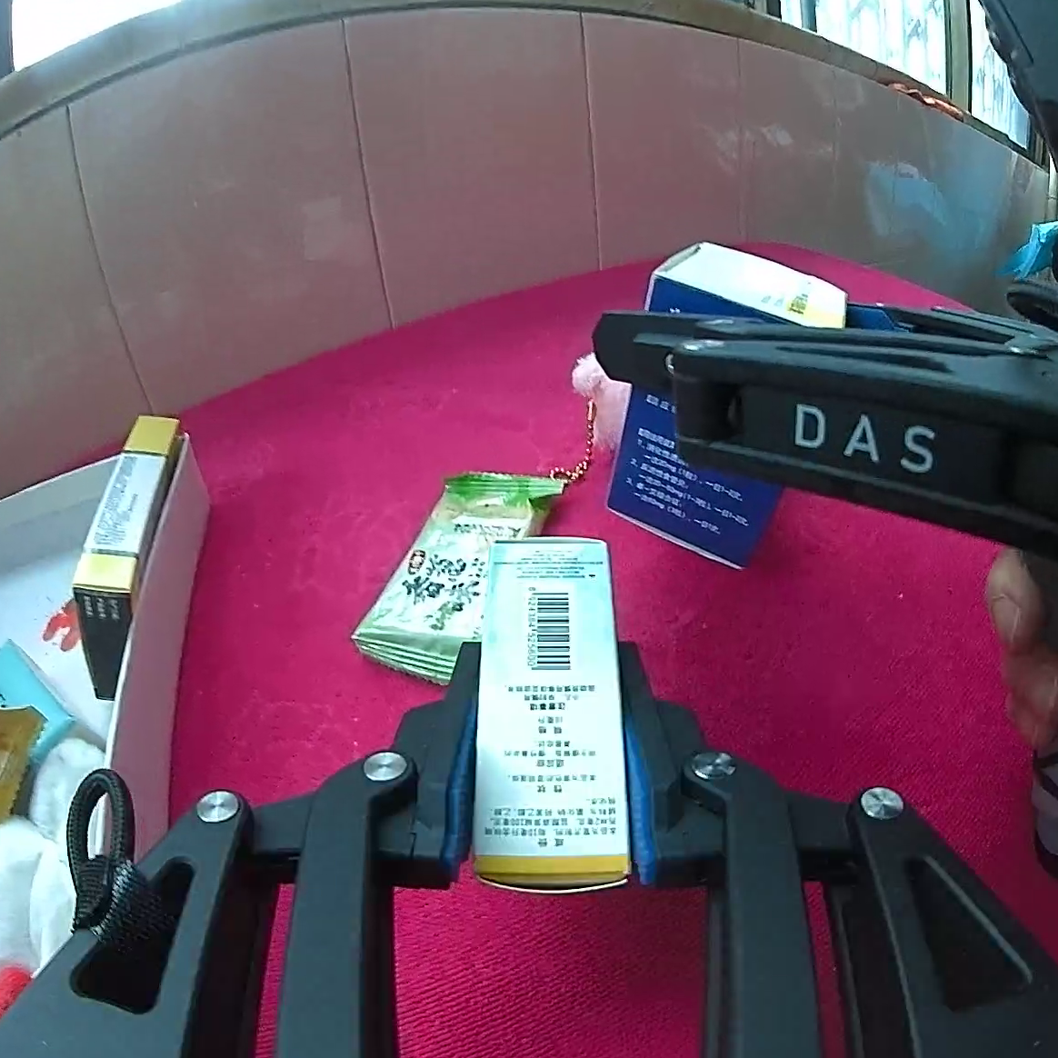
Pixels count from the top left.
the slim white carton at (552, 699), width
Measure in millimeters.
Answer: about 25 mm
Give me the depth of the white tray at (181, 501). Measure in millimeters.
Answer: about 193 mm
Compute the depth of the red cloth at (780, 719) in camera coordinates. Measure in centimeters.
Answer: about 14.2 cm
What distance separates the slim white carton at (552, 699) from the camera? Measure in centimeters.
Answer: about 9.5 cm
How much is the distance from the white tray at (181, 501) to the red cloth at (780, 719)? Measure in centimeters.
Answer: about 23.0 cm
